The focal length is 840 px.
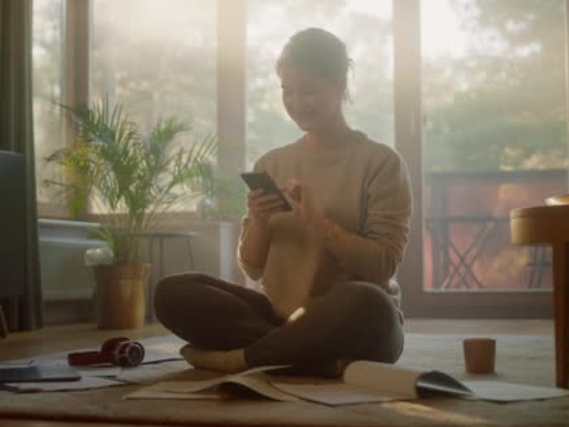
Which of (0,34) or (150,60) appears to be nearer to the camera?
(0,34)

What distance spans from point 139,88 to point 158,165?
1132 mm

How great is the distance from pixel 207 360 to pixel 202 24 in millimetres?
3618

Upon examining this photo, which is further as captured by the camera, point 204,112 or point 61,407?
point 204,112

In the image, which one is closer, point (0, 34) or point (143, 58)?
point (0, 34)

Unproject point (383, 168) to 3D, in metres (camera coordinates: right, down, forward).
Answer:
(0.25, -0.12, 2.16)

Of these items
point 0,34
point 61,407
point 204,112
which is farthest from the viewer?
point 204,112

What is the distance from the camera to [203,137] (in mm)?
5337

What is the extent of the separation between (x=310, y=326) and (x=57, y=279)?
314cm

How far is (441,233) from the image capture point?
4965 mm

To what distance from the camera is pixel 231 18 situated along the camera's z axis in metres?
5.31

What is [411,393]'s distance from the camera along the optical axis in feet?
5.48

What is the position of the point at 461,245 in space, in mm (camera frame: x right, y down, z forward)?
(1038, 186, 4923)

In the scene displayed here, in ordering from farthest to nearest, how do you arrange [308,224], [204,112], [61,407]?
[204,112] → [308,224] → [61,407]

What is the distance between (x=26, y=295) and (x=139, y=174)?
2.79 feet

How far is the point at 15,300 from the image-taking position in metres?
4.15

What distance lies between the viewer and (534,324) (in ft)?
13.9

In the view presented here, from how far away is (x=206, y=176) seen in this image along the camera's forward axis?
182 inches

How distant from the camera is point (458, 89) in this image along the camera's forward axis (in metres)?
4.96

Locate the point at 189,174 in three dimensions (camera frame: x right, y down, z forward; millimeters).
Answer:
(-512, -209, 4541)

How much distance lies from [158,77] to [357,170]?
3469mm

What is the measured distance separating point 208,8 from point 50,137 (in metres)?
1.29

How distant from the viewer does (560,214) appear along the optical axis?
191 cm
